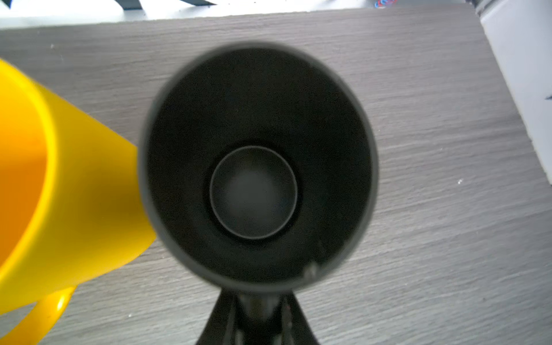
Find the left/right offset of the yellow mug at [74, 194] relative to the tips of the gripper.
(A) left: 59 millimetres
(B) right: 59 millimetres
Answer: A
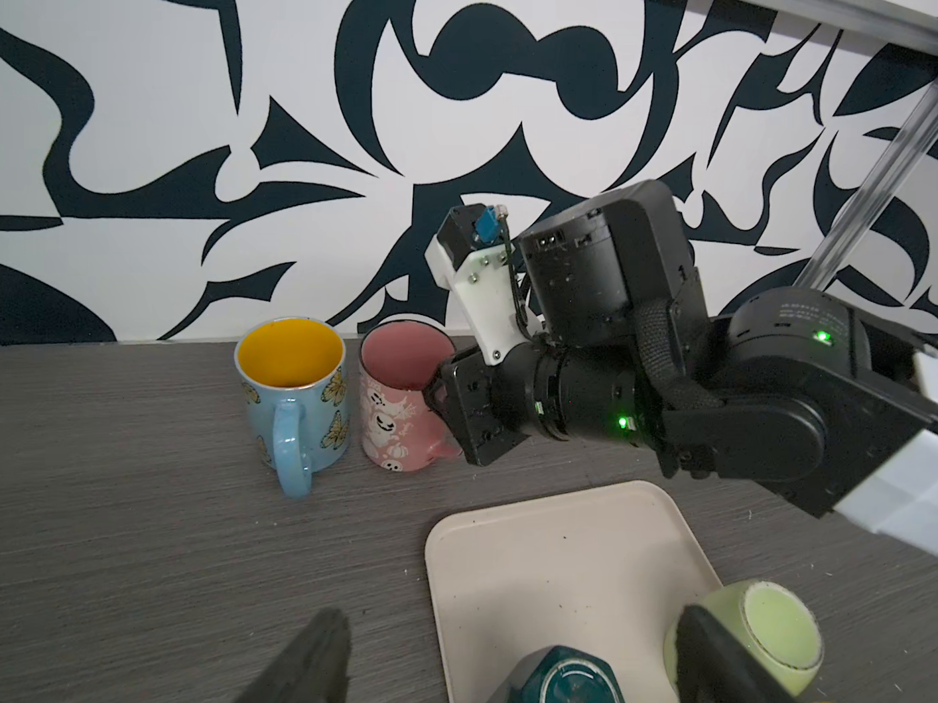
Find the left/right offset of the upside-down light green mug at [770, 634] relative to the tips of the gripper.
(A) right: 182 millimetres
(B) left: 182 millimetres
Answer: A
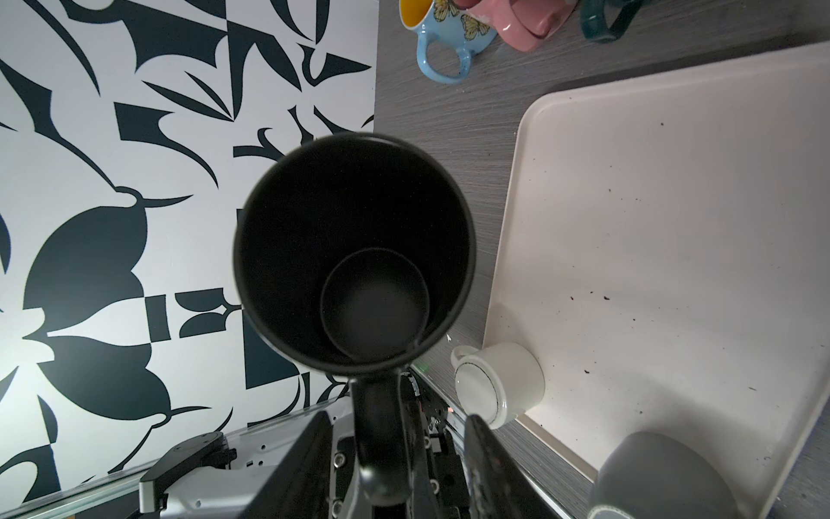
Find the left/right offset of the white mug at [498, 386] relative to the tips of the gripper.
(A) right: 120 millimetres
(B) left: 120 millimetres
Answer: A
